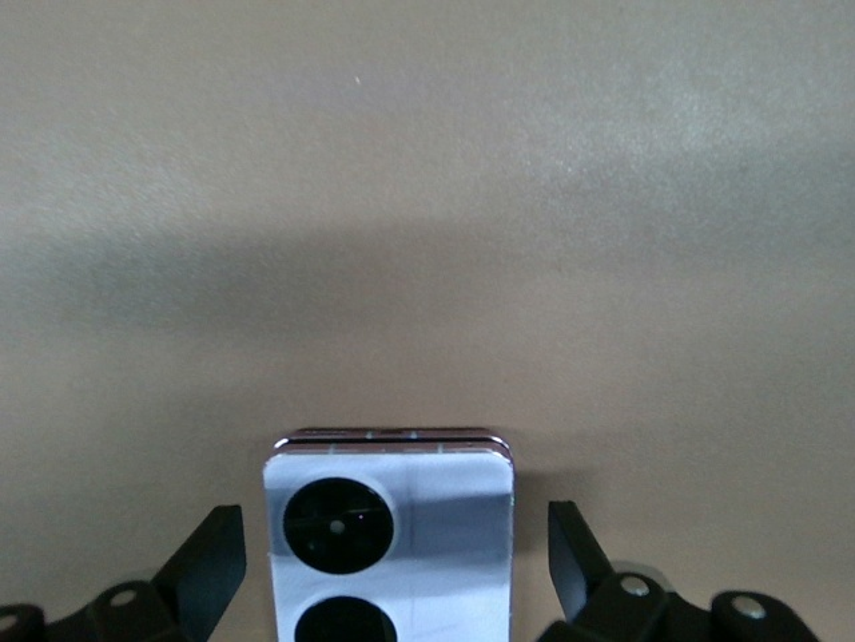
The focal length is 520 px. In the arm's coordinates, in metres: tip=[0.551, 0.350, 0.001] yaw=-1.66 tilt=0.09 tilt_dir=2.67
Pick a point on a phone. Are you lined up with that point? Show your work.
Phone: pixel (390, 534)
Going straight down, the gripper lands at: (396, 511)
Error right in the image ~ 0.000 m
Error up in the image ~ 0.002 m
Image right, in the arm's axes = (cos(yaw), sin(yaw)) = (cos(-1.66), sin(-1.66)) = (-0.089, -0.996)
Image up, in the arm's axes = (-sin(yaw), cos(yaw)) = (0.996, -0.089)
Move = error right * image right + error up * image up = 0.000 * (-0.089, -0.996) + 0.002 * (0.996, -0.089) = (0.002, 0.000) m
Goal = tip + move = (0.551, 0.350) + (0.002, 0.000) = (0.553, 0.350) m
Distance to move = sqrt(0.002**2 + 0.000**2) = 0.002 m
Lined up (within 0.02 m)? 0.002 < 0.02, so yes
